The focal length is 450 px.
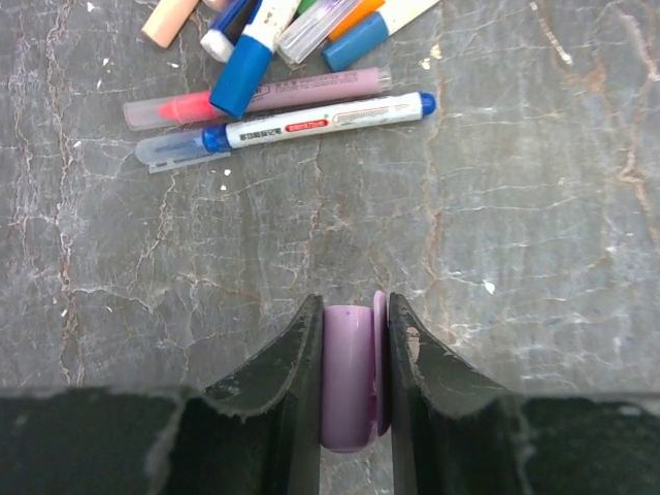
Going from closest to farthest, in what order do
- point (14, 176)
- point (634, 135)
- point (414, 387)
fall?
point (414, 387), point (634, 135), point (14, 176)

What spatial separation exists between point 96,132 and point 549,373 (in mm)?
239

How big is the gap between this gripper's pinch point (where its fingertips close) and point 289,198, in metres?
0.077

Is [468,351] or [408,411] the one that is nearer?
[408,411]

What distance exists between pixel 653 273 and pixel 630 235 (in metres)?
0.021

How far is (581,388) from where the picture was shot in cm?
19.7

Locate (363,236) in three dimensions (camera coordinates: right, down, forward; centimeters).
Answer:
(1.6, -0.5, 20.5)

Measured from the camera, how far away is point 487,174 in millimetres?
199

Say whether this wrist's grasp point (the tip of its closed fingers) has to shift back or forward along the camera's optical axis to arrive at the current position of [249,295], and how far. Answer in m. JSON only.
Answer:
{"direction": "forward", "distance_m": 0.061}

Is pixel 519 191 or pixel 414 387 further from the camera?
pixel 519 191

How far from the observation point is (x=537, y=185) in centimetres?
19.7

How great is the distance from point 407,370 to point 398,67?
0.158 metres

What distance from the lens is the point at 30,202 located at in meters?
0.219

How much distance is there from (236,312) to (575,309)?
0.514 feet

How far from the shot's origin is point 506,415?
1.49 inches

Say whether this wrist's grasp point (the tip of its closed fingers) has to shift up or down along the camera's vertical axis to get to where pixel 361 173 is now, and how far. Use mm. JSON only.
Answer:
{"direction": "up", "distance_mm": 53}

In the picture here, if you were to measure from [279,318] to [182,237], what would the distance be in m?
0.059

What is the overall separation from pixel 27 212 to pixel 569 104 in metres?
0.257

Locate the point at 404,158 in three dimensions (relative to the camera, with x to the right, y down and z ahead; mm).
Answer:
(35, -41, 203)

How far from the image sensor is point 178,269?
213mm

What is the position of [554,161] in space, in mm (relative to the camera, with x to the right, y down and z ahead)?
(103, -39, 196)

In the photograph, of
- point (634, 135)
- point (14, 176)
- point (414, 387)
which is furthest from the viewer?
point (14, 176)

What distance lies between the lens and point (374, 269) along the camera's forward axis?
0.671ft

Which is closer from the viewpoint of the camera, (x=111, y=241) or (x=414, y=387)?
(x=414, y=387)

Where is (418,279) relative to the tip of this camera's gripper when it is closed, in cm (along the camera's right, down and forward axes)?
(3.1, -0.4, 5.4)

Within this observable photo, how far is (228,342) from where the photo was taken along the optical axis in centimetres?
21.2

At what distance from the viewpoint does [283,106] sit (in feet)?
0.660
